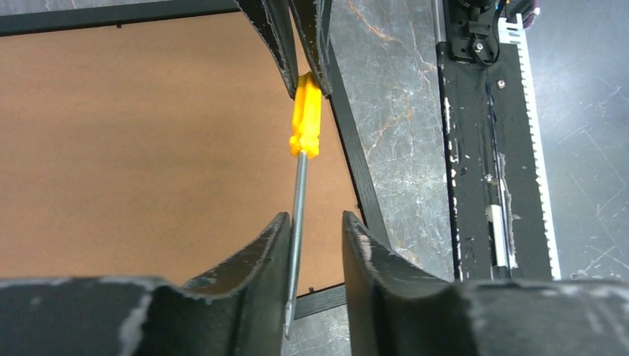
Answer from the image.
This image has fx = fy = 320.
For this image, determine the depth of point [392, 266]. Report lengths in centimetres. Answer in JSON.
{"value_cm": 8.4}

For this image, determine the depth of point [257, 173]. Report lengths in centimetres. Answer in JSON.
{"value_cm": 31.7}

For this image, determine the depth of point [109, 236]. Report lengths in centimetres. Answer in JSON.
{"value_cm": 28.3}

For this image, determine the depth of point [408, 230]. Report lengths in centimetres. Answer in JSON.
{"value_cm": 35.1}

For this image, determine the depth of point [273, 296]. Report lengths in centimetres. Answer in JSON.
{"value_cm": 8.6}

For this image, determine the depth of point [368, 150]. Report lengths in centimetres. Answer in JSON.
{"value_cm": 36.3}

